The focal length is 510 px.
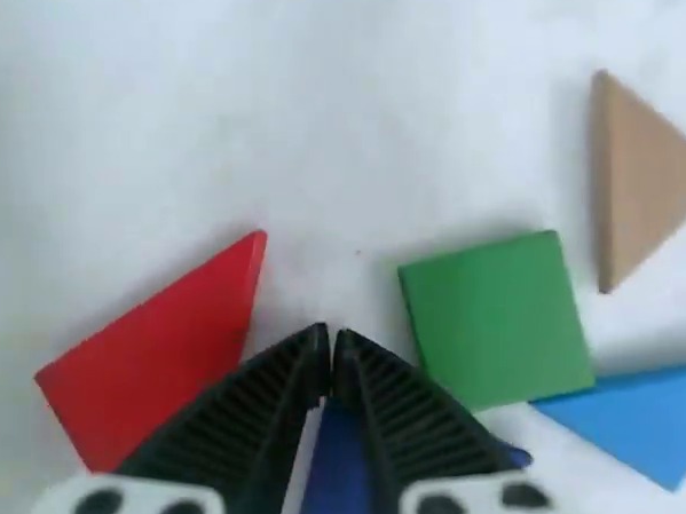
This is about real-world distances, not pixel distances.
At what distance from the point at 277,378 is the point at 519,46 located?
9.9 centimetres

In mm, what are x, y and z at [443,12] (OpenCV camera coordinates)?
(25, -62, 130)

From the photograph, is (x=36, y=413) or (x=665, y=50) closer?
(x=665, y=50)

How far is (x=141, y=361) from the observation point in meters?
0.14

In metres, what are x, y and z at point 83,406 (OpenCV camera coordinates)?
(-0.070, 0.041, 0.142)

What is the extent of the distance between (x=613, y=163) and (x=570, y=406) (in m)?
0.06

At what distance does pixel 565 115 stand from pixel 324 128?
0.199 feet

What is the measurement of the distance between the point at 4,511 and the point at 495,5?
191mm

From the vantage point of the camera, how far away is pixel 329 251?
0.14m

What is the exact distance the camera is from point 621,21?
12.6cm

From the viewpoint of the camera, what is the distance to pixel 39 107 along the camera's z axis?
0.465 ft

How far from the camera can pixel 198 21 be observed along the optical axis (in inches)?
5.35

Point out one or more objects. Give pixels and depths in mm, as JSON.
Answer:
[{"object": "green square", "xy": [497, 316], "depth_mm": 127}, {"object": "light blue triangle", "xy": [640, 419], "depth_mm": 128}, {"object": "tan triangle", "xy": [640, 172], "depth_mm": 125}, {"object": "red triangle", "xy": [160, 345], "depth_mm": 139}]

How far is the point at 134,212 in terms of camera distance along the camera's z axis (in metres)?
0.14

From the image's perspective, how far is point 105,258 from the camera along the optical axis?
0.14 meters

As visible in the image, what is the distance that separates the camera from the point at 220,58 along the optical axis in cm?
13.6
